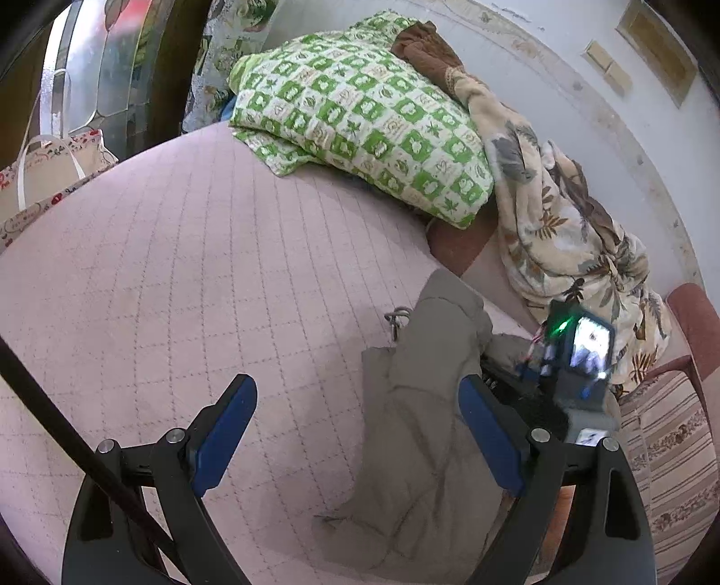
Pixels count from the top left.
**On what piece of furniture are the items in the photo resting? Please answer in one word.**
Bed

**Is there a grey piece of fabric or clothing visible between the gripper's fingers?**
Yes, a grey piece of fabric or clothing is visible there.

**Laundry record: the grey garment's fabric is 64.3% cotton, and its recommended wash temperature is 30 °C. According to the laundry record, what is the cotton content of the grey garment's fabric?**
64.3% cotton

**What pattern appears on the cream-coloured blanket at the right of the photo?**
The cream-coloured blanket has a pattern of leaves and flowers in brown and grey tones.

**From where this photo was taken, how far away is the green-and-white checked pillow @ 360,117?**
About 14 inches

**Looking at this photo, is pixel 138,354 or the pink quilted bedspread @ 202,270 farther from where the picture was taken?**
The pink quilted bedspread @ 202,270

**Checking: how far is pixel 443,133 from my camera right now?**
About 14 inches

